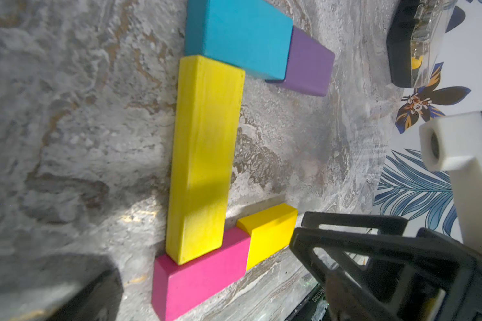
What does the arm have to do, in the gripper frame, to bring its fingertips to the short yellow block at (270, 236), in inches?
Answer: Right: 1.4 in, down: 1.2 in, forward: 2.2 in
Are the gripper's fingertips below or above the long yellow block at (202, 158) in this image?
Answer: Below
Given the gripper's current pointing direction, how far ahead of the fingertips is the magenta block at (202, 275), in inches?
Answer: 0.6 in
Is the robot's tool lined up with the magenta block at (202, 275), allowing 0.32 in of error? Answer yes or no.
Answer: No
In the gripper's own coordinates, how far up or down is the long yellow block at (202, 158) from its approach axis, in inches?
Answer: Up: 1.8 in
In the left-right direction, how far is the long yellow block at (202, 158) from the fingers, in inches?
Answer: Left: 0.4 in
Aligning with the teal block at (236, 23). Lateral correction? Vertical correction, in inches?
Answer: Right: 0.2 in, up: 3.7 in
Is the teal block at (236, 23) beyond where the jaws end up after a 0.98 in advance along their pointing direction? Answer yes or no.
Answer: Yes
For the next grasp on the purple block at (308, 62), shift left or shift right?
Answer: Right
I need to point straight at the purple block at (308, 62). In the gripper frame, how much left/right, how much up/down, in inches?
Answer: Right: 2.1 in, up: 3.1 in
